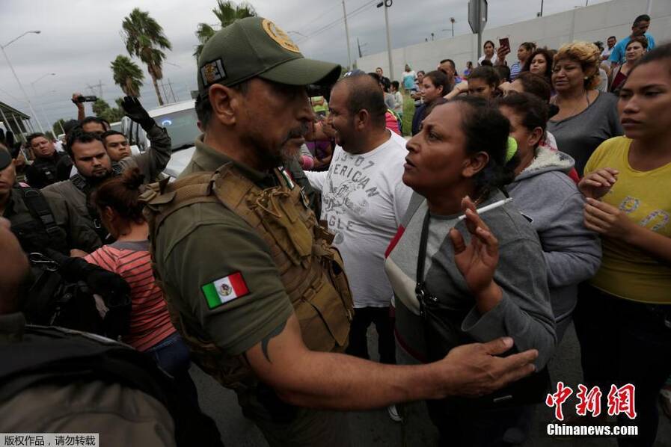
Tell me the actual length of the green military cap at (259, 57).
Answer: 0.306 m.
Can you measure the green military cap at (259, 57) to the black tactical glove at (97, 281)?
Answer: 0.815 m.
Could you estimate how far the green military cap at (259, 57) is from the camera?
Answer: 0.872 m.
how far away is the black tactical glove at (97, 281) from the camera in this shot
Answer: 1.194 m.
